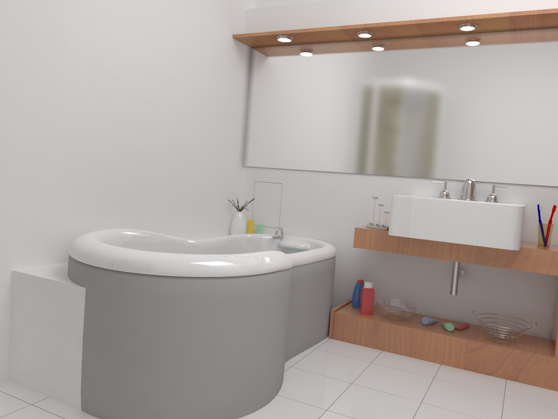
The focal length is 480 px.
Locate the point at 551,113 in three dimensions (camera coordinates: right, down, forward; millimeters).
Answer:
(1544, -546, 2741)

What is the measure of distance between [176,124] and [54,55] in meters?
0.89

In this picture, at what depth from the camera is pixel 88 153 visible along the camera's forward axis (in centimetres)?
239

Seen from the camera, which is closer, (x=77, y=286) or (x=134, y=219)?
(x=77, y=286)

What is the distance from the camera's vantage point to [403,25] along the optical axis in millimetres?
2864

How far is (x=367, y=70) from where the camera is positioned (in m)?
3.22

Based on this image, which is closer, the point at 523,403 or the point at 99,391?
the point at 99,391

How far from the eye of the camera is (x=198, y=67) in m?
3.09

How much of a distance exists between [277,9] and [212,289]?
7.59 feet

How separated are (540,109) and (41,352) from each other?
2.85m

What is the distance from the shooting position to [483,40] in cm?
290

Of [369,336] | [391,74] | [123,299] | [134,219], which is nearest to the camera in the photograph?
[123,299]

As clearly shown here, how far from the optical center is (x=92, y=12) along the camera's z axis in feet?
7.64

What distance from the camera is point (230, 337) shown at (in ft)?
6.16

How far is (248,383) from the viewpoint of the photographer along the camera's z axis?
196 cm

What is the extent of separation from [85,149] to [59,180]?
21cm

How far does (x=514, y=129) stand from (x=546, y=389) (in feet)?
4.71

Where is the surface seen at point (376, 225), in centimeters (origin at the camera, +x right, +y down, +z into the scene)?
(60, 10, 299)

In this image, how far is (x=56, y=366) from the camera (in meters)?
1.97

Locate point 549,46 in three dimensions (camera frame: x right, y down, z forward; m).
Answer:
(1.53, -0.93, 2.74)

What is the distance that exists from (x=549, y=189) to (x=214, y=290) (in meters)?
2.06

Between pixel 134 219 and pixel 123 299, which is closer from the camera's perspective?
pixel 123 299

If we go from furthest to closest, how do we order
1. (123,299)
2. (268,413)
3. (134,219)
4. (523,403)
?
1. (134,219)
2. (523,403)
3. (268,413)
4. (123,299)
